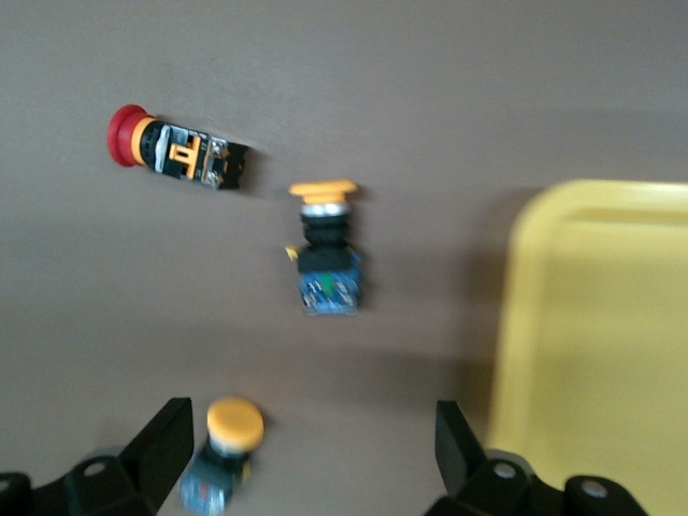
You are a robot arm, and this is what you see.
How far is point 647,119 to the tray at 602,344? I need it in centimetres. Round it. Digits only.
13

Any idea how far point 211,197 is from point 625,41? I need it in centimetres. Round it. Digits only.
26

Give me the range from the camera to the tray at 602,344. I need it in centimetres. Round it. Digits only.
26

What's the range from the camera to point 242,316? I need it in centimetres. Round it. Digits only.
29

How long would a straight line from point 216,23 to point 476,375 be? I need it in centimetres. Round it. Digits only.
28

